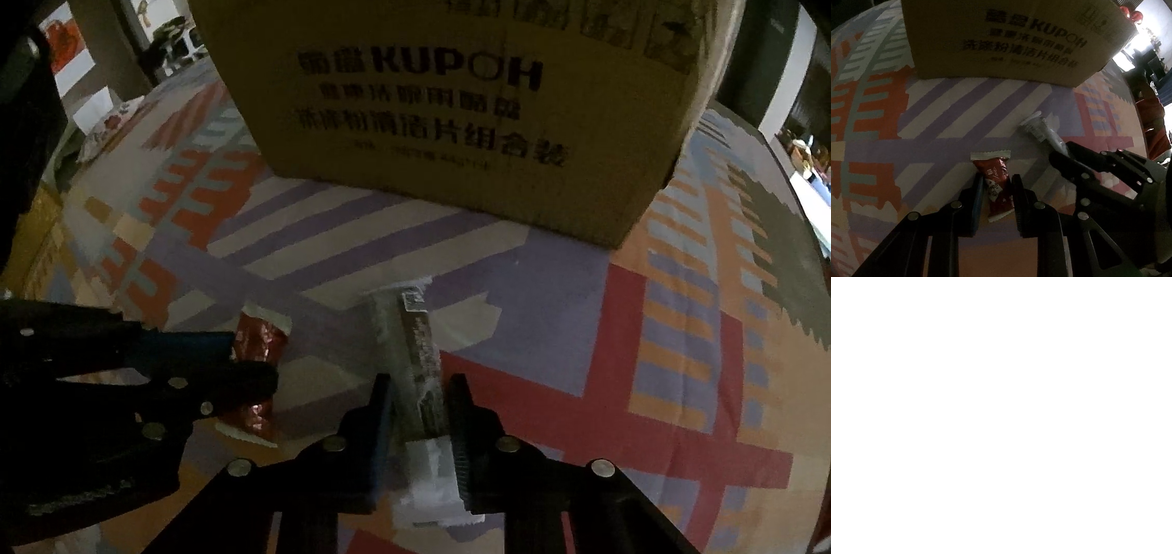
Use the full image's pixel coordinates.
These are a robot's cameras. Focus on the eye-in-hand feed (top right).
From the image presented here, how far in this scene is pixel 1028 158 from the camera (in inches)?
6.13

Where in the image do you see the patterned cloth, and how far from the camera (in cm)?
[943, 113], 14.4 cm

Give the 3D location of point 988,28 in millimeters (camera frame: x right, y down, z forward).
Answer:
(-10, -92, 94)

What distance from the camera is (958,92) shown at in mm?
155

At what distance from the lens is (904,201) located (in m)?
0.109

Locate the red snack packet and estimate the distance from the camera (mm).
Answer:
[997, 181], 117 mm

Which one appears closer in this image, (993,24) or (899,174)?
(993,24)

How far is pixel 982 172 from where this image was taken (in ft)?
0.391

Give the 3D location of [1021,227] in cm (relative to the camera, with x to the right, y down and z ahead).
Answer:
(1.2, 5.0, 7.0)

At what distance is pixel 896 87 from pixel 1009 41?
141 millimetres

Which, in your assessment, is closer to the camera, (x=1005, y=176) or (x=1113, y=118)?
(x=1005, y=176)

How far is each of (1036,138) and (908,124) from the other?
139 millimetres

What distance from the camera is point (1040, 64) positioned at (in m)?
0.150

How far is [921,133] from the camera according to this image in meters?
0.133

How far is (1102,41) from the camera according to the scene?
0.099 meters

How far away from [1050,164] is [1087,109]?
0.411 feet

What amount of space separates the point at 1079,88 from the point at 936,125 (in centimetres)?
23.1

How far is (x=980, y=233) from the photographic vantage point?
0.396 feet
